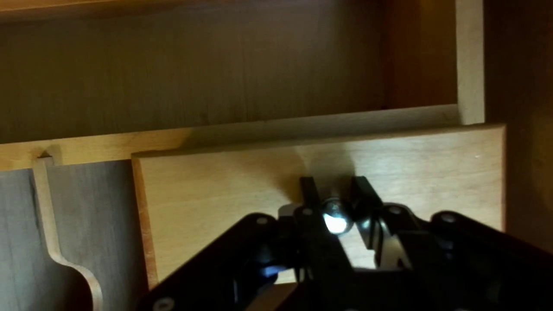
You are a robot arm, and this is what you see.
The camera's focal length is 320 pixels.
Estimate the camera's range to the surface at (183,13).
345mm

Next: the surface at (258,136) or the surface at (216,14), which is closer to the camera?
The surface at (258,136)

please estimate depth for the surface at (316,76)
348mm

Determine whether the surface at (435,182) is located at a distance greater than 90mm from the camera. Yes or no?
Yes

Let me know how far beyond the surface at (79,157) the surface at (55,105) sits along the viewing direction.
138mm

